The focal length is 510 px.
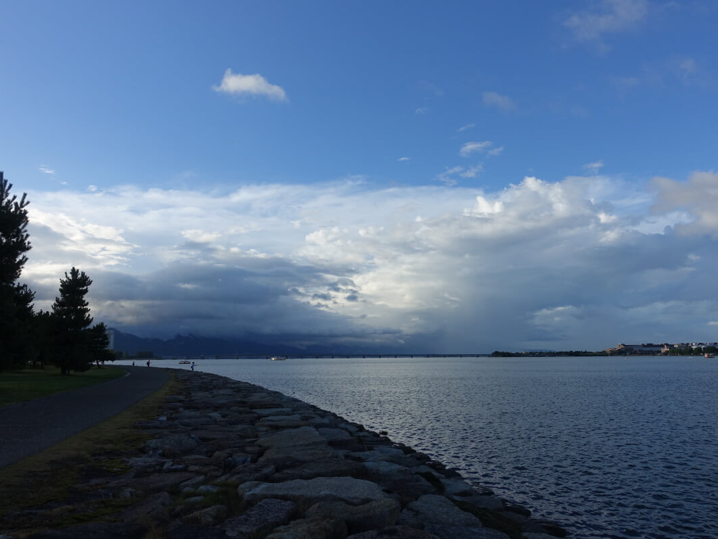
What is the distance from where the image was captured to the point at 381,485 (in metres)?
11.7

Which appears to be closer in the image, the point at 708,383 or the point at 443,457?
the point at 443,457

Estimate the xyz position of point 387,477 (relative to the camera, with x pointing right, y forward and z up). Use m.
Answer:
(0.71, 12.84, -5.22)

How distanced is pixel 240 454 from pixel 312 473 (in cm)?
344

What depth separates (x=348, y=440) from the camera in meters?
18.6

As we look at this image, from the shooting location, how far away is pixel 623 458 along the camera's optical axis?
73.7 feet

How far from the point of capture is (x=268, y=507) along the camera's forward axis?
29.3 ft

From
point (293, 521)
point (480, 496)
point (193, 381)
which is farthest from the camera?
point (193, 381)

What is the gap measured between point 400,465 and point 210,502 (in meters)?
7.39

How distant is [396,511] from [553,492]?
11.1 metres

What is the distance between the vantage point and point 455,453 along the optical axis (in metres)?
24.0

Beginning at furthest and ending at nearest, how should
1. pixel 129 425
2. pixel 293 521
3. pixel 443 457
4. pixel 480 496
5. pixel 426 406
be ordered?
1. pixel 426 406
2. pixel 443 457
3. pixel 129 425
4. pixel 480 496
5. pixel 293 521

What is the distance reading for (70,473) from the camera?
38.3ft

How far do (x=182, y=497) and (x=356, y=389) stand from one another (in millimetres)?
62312

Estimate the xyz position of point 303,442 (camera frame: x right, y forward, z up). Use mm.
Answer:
(-1688, 15665, -5314)

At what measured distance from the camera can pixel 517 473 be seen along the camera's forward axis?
20.0m

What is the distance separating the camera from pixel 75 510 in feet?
29.5

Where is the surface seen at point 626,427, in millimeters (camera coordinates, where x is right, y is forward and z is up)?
(16083, 30587, -9486)

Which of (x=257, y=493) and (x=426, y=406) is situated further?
(x=426, y=406)

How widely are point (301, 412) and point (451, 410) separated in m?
17.6

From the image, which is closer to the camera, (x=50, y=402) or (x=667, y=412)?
(x=50, y=402)

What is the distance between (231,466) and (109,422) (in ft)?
31.4

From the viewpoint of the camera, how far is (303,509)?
30.0 ft
